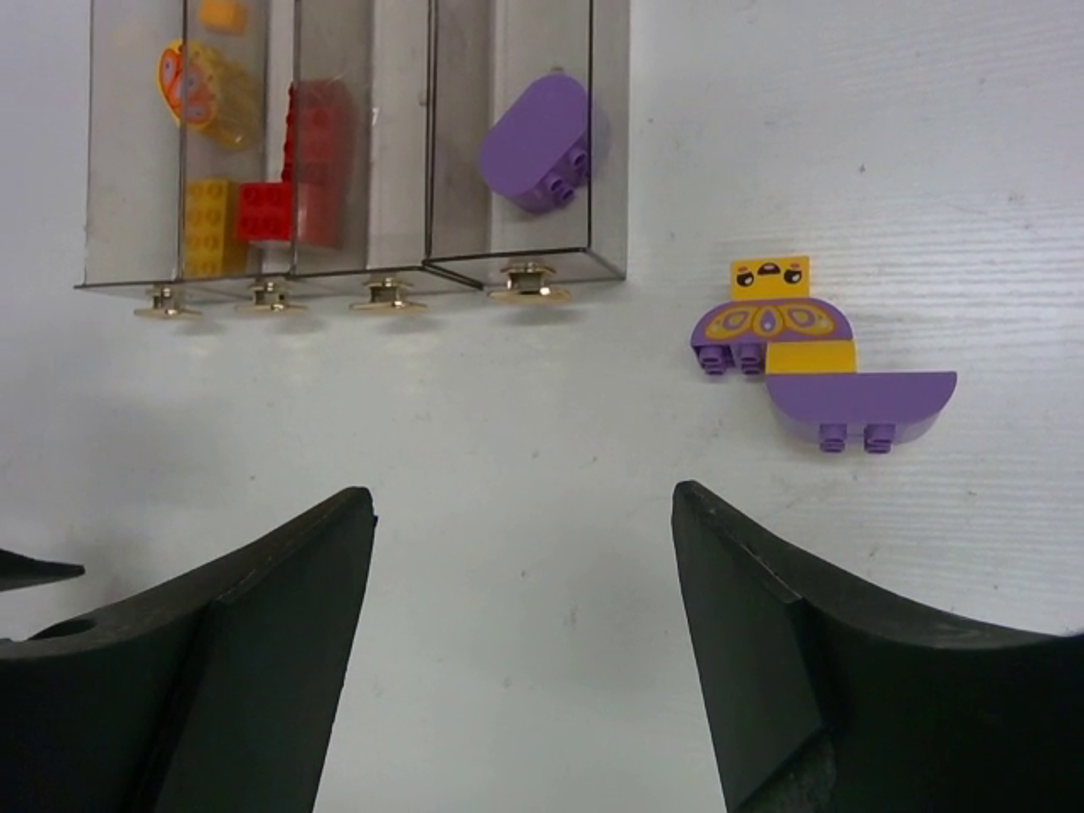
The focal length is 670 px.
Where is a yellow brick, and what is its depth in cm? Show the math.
Pixel: (788, 356)
Endpoints: (768, 357), (856, 357)
Apparent span = 856 - 768 = 88 px
Physical span ~ 3.1 cm
Distance = focal length * physical span / apparent span = 670 * 3.1 / 88 = 23.6 cm
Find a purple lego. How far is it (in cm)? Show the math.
Pixel: (536, 160)
Endpoints: (505, 197), (587, 93)
Apparent span = sqrt((587 - 505)**2 + (197 - 93)**2) = 132 px
Physical span ~ 6.0 cm
Distance = focal length * physical span / apparent span = 670 * 6.0 / 132 = 30.5 cm
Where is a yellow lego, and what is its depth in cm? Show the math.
Pixel: (769, 278)
Endpoints: (731, 280), (808, 276)
Apparent span = sqrt((808 - 731)**2 + (280 - 276)**2) = 77 px
Physical span ~ 3.0 cm
Distance = focal length * physical span / apparent span = 670 * 3.0 / 77 = 26.1 cm
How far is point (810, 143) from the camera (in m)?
0.30
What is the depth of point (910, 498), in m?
0.29
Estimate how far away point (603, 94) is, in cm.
33.5
